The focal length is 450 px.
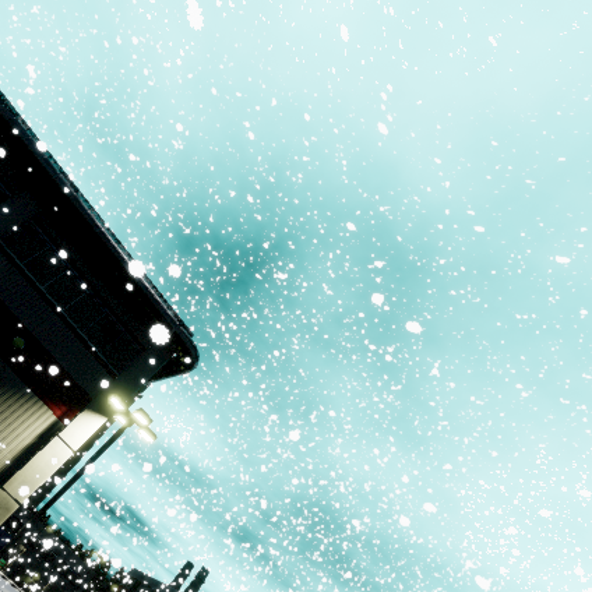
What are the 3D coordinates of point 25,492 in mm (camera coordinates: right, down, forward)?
(-3313, 2401, 4850)

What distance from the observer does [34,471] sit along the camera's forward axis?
14.6 meters

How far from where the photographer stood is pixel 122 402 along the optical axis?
16561 mm

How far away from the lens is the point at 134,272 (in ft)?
6.89

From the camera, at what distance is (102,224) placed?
19.3m

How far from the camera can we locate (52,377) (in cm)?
1614

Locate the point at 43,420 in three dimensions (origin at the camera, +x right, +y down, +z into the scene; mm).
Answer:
(-9592, 4752, 15460)

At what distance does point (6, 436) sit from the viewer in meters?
14.5

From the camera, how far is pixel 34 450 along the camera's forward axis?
14.9m

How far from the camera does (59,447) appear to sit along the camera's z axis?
15384 millimetres

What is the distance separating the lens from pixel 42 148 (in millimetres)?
4802

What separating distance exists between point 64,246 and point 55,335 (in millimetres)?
3848

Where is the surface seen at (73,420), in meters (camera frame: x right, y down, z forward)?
(-8.71, 4.89, 16.01)
